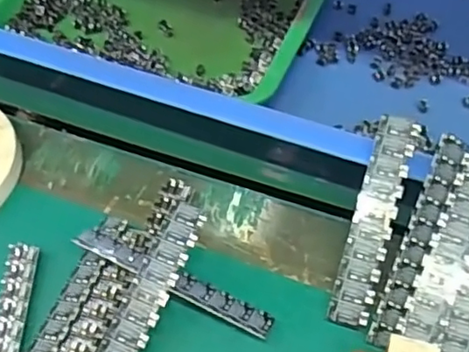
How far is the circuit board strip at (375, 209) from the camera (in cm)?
30.9
